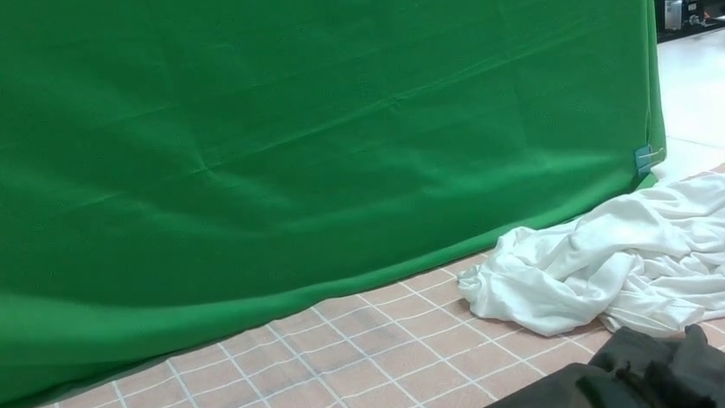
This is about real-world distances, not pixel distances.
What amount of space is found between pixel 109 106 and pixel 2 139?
85 mm

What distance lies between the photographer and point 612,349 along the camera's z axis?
521mm

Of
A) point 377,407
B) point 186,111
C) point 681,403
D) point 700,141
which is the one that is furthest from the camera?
point 700,141

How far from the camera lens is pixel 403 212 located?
792 millimetres

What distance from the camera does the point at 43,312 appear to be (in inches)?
24.78

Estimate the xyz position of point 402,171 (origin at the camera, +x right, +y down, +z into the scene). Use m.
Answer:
(0.040, -0.032, 0.783)

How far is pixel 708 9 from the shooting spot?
2057 millimetres

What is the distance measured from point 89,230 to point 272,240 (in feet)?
0.55

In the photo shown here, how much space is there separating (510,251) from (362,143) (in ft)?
0.57

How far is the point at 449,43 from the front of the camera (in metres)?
0.78

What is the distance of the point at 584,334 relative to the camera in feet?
2.02

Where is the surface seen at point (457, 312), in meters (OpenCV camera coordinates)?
(0.082, 0.095, 0.678)

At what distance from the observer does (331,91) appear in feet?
2.39

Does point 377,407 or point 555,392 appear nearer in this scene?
point 555,392

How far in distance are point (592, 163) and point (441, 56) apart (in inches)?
9.87

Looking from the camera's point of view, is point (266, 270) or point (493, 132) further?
point (493, 132)

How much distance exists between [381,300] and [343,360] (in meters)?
0.10

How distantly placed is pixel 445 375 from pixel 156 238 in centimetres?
27.4

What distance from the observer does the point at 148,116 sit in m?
0.65

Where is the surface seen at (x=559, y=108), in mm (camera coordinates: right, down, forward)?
(216, -105, 873)

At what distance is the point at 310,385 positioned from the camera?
0.60m

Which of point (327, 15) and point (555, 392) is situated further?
point (327, 15)

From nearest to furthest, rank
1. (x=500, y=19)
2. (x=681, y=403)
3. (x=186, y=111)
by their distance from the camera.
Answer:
(x=681, y=403), (x=186, y=111), (x=500, y=19)
